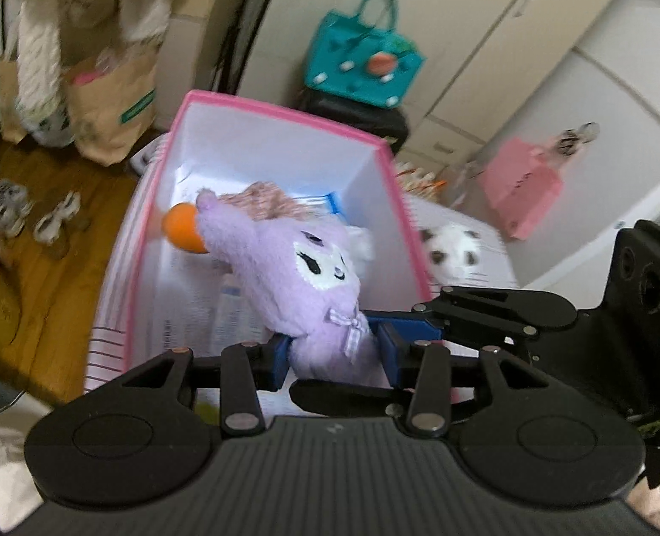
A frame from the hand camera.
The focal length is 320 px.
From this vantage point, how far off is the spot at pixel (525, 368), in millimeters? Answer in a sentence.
The spot at pixel (525, 368) lies at roughly 78 millimeters from the camera.
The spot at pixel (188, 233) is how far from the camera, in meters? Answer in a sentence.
Looking through the camera, the spot at pixel (188, 233) is about 0.252 meters away.
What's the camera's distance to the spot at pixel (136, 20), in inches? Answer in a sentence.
The spot at pixel (136, 20) appears at a camera distance of 23.9 inches.
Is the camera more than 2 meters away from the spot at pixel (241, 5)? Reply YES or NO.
NO
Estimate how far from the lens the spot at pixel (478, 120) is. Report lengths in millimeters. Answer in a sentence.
The spot at pixel (478, 120) is at a depth of 1091 millimeters.
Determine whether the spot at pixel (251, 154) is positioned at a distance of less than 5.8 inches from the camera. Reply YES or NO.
NO
